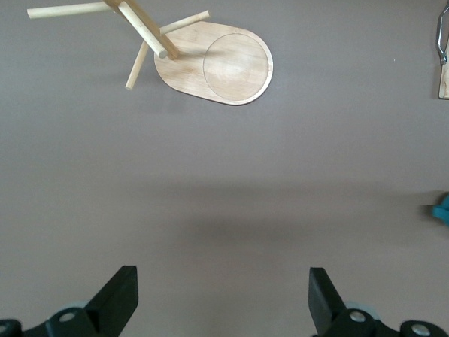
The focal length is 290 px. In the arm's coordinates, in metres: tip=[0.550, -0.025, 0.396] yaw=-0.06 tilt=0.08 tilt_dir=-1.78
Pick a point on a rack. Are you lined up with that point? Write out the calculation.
Rack: at (218, 61)
Going straight down, the gripper lands at: (240, 161)
Offset right in the image ≈ -0.036 m
Offset up in the image ≈ 0.185 m
Image right, in the arm's axes = (cos(yaw), sin(yaw)) = (cos(-0.06), sin(-0.06)) = (0.998, -0.060)
Image up, in the arm's axes = (-sin(yaw), cos(yaw)) = (0.060, 0.998)
Move = offset right * image right + offset up * image up = -0.036 * (0.998, -0.060) + 0.185 * (0.060, 0.998) = (-0.025, 0.187) m
New position = tip + move = (0.550, -0.025) + (-0.025, 0.187) = (0.525, 0.162) m
Distance to move = sqrt((-0.025)^2 + 0.187^2) = 0.189 m
Lined up (within 0.02 m)? 0.189 >= 0.02, so no
